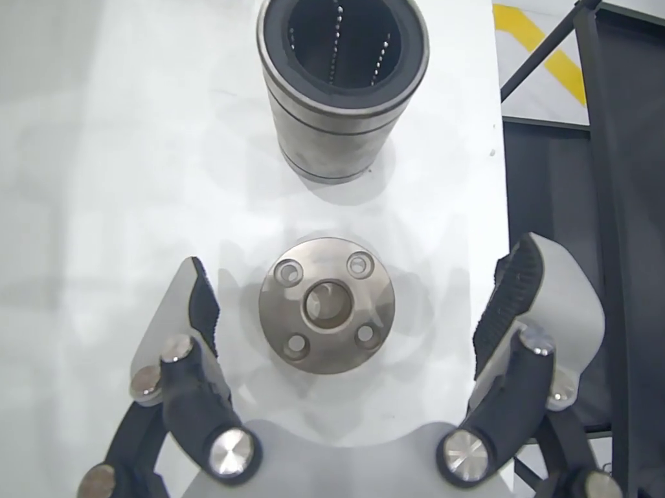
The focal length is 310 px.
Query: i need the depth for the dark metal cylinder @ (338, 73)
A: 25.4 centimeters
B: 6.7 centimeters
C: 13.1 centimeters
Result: C
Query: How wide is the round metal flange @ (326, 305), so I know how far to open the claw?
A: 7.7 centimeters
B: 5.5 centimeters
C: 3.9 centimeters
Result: B
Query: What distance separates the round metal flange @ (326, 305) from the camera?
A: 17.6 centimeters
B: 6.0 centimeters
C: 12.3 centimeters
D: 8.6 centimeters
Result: C
